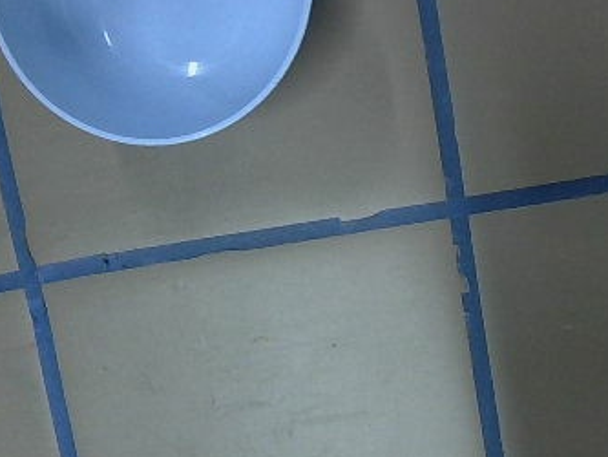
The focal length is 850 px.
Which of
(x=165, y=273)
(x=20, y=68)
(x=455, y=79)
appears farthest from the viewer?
(x=165, y=273)

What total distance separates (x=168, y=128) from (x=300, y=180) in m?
0.083

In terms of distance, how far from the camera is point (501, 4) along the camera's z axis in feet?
1.435

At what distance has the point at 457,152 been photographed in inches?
17.64

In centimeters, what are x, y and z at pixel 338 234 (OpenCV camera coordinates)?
(1.9, 0.4, 46.3)

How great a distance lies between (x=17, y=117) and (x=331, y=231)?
0.597ft

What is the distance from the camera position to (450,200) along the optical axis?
1.480 feet

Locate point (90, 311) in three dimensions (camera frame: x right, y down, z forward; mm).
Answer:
(-119, 47, 490)

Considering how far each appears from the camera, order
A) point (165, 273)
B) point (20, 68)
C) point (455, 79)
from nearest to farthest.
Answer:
point (20, 68), point (455, 79), point (165, 273)

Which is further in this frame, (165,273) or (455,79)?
(165,273)

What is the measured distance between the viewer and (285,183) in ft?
1.525

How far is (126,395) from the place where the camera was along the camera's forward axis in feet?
1.612

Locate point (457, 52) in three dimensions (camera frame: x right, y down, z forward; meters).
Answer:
(0.081, -0.093, 0.444)

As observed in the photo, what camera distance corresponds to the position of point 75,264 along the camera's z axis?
489 mm

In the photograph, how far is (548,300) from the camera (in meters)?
0.446

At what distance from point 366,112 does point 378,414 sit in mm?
166

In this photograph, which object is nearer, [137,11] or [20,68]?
[20,68]

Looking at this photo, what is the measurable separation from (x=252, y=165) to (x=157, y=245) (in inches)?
2.74

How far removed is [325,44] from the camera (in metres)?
0.455

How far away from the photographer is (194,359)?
48.3cm

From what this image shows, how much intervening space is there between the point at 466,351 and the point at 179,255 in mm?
167

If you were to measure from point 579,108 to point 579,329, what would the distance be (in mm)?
119
